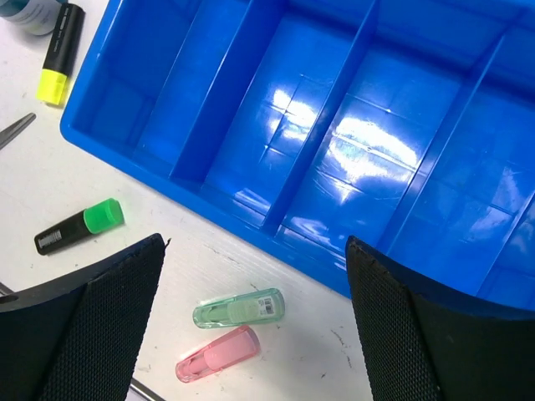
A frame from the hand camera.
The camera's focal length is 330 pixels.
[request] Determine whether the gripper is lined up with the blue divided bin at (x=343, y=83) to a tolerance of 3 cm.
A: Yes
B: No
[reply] B
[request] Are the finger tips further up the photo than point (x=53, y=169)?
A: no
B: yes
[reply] A
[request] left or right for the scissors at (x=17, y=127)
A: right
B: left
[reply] B
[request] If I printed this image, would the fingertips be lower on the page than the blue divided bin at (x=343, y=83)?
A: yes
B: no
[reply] A
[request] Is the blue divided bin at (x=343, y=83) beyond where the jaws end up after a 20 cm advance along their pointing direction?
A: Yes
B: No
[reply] B
